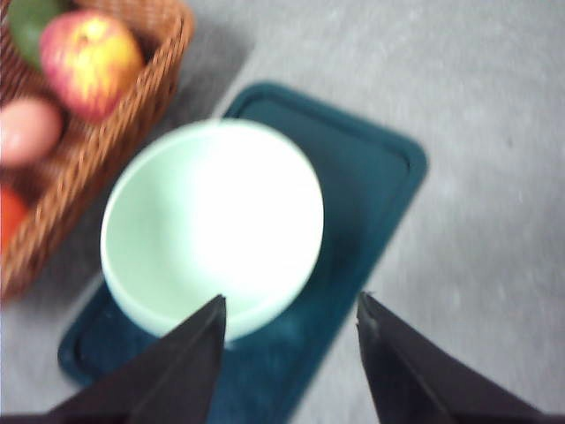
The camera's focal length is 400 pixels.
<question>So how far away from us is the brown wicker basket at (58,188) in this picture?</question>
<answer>Close to 0.257 m.</answer>
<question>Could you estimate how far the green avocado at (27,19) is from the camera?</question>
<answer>Approximately 0.315 m.</answer>
